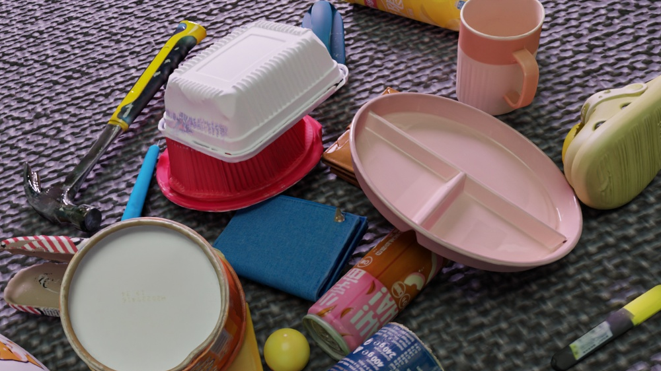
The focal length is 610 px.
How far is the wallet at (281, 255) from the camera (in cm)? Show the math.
Edges: (229, 220), (348, 262)
Physical size across the line of sight ≈ 12.3 cm
Size in the image = √((348 − 229)² + (262 − 220)²) = 126 px
Distance = focal length × physical size / size in the image = 610 × 12.3 / 126 = 59.5 cm
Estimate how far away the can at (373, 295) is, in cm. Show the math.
Edges: (317, 344), (422, 246)
Physical size across the line of sight ≈ 12.8 cm
Size in the image = √((422 − 317)² + (344 − 246)²) = 144 px
Distance = focal length × physical size / size in the image = 610 × 12.8 / 144 = 54.2 cm
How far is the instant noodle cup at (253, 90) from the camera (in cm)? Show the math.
Edges: (170, 140), (311, 29)
Physical size across the line of sight ≈ 17.7 cm
Size in the image = √((311 − 170)² + (140 − 29)²) = 179 px
Distance = focal length × physical size / size in the image = 610 × 17.7 / 179 = 60.3 cm
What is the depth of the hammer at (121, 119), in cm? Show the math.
Edges: (185, 19), (70, 225)
Physical size across the line of sight ≈ 28.7 cm
Size in the image = √((185 − 70)² + (225 − 19)²) = 236 px
Distance = focal length × physical size / size in the image = 610 × 28.7 / 236 = 74.2 cm
